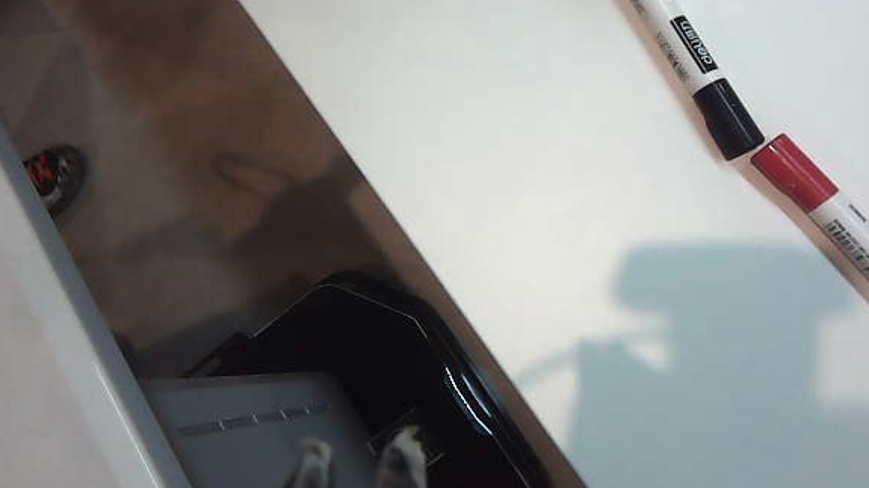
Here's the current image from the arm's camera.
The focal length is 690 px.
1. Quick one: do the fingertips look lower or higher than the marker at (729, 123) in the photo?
lower
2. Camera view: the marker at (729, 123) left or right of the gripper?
right
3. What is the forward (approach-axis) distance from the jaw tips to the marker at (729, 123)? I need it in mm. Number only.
196
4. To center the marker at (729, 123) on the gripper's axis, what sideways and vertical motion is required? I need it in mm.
131 right / 47 down
